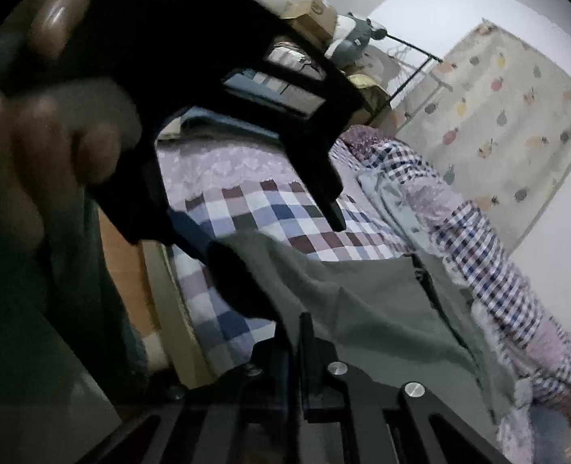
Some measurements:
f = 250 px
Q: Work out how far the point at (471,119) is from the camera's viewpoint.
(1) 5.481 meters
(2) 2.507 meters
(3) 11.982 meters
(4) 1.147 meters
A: 4
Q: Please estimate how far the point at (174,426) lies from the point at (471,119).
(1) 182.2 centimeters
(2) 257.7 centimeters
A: 1
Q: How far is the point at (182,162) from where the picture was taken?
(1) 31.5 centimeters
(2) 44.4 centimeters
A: 1
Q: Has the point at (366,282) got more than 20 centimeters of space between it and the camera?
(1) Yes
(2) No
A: 1
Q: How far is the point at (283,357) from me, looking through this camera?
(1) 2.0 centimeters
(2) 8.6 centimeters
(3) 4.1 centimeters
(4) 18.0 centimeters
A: 2
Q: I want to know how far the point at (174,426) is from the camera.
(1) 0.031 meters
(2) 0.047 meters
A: 2
